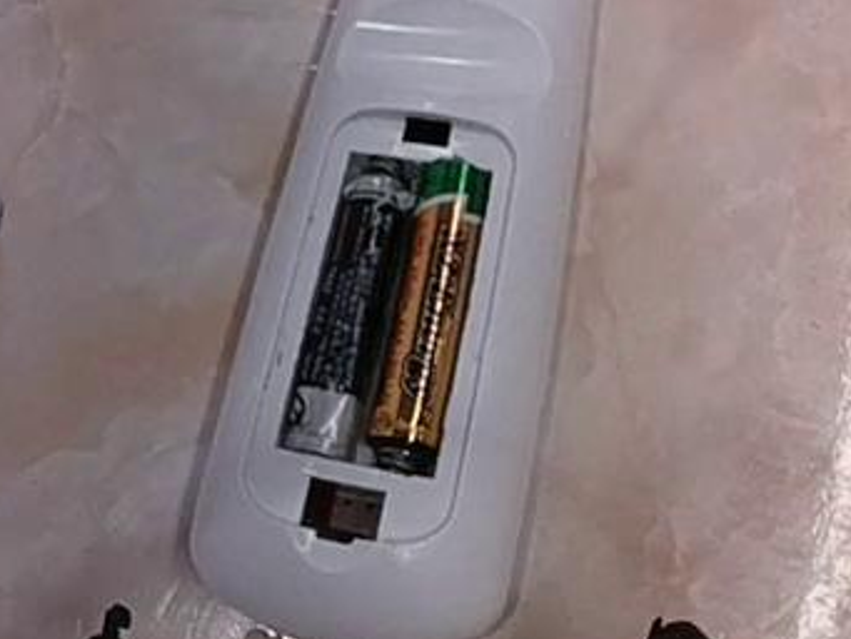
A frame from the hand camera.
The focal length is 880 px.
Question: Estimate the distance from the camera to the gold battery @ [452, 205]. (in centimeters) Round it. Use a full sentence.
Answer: The gold battery @ [452, 205] appears at a camera distance of 13 cm.

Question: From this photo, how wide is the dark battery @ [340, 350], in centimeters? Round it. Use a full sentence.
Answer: Edge to edge, the dark battery @ [340, 350] spans 1 cm.

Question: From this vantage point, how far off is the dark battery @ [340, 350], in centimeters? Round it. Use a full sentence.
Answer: The z-distance from the camera to the dark battery @ [340, 350] is 12 cm.

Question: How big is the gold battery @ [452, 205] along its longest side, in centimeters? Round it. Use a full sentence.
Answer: Based on the photo, the length of the gold battery @ [452, 205] is estimated at 5 cm.

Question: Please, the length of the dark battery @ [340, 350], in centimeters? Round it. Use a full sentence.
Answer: The estimate for the length of the dark battery @ [340, 350] is 4 cm.

